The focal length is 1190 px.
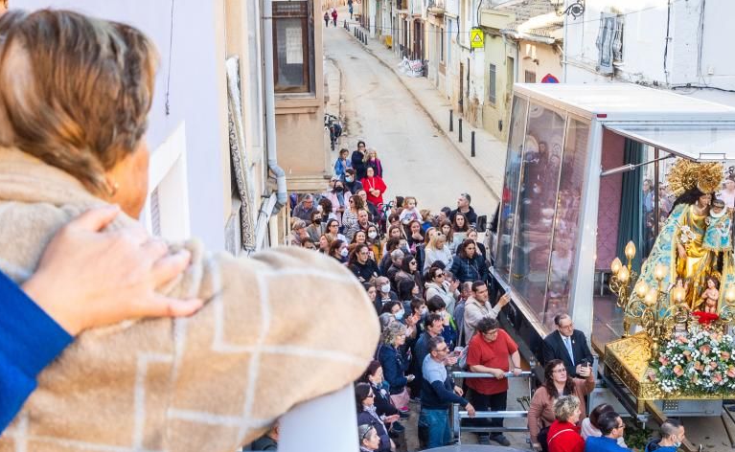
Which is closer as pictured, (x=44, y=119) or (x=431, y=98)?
(x=44, y=119)

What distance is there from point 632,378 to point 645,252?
7.42ft

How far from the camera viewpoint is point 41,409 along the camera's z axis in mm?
1219

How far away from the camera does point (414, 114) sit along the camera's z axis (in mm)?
44678

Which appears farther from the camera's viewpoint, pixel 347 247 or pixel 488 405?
pixel 347 247

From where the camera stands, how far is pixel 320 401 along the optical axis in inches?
49.6

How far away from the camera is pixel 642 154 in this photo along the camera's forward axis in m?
12.2

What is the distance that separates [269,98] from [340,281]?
1393 centimetres

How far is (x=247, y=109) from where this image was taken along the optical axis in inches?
512

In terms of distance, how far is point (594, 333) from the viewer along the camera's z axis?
12.7 meters

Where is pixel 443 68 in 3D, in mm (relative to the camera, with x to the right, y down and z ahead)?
(3211, -6683, 51092)

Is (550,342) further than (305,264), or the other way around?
(550,342)

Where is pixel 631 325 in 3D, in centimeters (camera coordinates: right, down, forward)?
(258, 97, 1165)

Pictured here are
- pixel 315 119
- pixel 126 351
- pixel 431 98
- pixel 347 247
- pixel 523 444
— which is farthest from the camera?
pixel 431 98

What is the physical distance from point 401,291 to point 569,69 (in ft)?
64.1

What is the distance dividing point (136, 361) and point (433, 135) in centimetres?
3813

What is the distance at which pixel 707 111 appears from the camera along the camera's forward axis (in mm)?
11561

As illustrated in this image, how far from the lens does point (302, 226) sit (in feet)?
57.7

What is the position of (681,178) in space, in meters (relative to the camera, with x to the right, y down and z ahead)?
(2.94, -0.44, 11.22)

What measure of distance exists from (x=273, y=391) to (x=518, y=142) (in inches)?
551

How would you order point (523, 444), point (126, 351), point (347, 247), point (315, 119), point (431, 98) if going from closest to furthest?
1. point (126, 351)
2. point (523, 444)
3. point (347, 247)
4. point (315, 119)
5. point (431, 98)

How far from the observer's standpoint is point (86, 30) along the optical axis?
1.32 m

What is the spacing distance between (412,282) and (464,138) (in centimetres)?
2517
